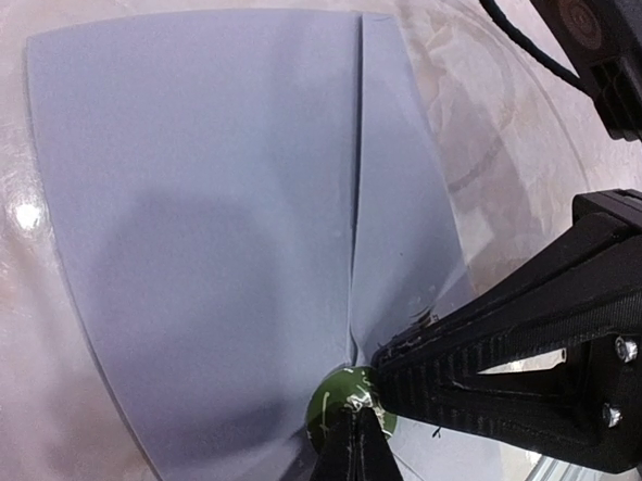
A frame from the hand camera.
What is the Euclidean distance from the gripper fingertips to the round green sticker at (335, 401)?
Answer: about 9 millimetres
